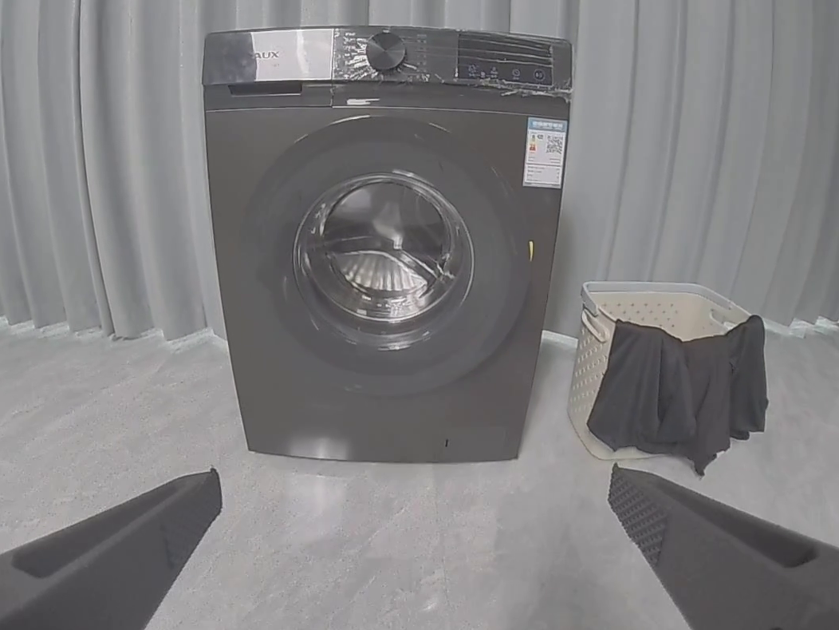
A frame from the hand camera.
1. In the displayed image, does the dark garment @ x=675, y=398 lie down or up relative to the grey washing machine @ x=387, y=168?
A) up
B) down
B) down
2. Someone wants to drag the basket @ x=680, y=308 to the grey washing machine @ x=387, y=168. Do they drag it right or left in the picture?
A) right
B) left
B) left
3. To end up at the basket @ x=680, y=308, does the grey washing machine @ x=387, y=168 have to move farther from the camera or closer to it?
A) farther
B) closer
A) farther
